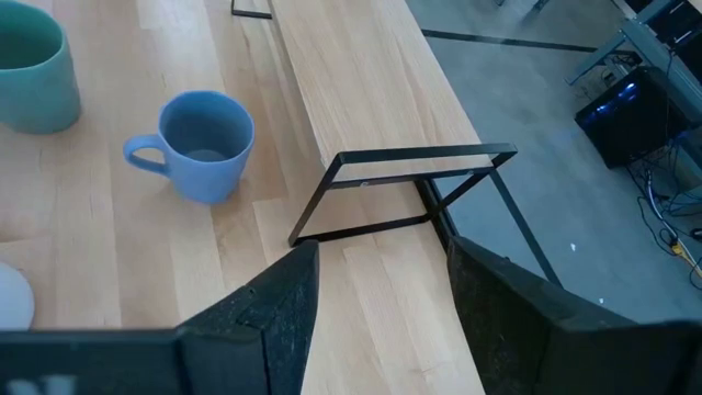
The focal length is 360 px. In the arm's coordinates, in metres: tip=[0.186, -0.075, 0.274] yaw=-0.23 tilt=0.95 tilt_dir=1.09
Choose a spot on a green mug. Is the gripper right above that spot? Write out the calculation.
Green mug: pixel (40, 99)
Where the gripper would land: (260, 366)
Offset right in the picture: about -0.241 m
Offset up in the picture: about 0.211 m
Picture right, in the arm's axes = (cos(yaw), sin(yaw)) = (cos(-0.23), sin(-0.23)) = (0.974, -0.228)
Picture up, in the arm's axes = (-sin(yaw), cos(yaw)) = (0.228, 0.974)
Move = offset right * picture right + offset up * picture up = -0.241 * (0.974, -0.228) + 0.211 * (0.228, 0.974) = (-0.187, 0.260) m
Target = tip + move = (0.186, -0.075) + (-0.187, 0.260) = (-0.001, 0.185) m
Length of the move = sqrt((-0.187)^2 + 0.260^2) = 0.320 m
Lined up (within 0.02 m)? 0.320 >= 0.02, so no
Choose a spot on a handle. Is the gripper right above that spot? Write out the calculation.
Handle: pixel (139, 142)
Where the gripper would land: (260, 366)
Offset right in the picture: about -0.141 m
Offset up in the picture: about 0.168 m
Picture right, in the arm's axes = (cos(yaw), sin(yaw)) = (cos(-0.23), sin(-0.23)) = (0.974, -0.228)
Picture up, in the arm's axes = (-sin(yaw), cos(yaw)) = (0.228, 0.974)
Move = offset right * picture right + offset up * picture up = -0.141 * (0.974, -0.228) + 0.168 * (0.228, 0.974) = (-0.099, 0.196) m
Target = tip + move = (0.186, -0.075) + (-0.099, 0.196) = (0.087, 0.121) m
Length of the move = sqrt((-0.099)^2 + 0.196^2) = 0.220 m
Lined up (within 0.02 m)? 0.220 >= 0.02, so no
